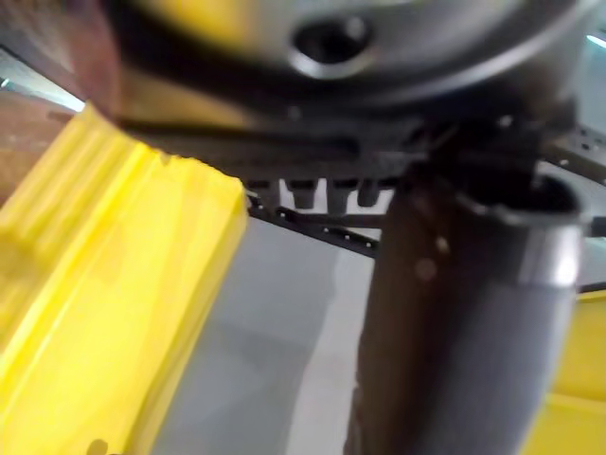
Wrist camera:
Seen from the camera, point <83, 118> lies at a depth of 6.7in.
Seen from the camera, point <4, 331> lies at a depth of 5.5in.
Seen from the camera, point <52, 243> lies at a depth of 6.0in.
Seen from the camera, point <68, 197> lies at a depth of 6.3in.
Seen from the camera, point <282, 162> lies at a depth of 2.4in.
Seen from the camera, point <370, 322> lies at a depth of 2.8in.
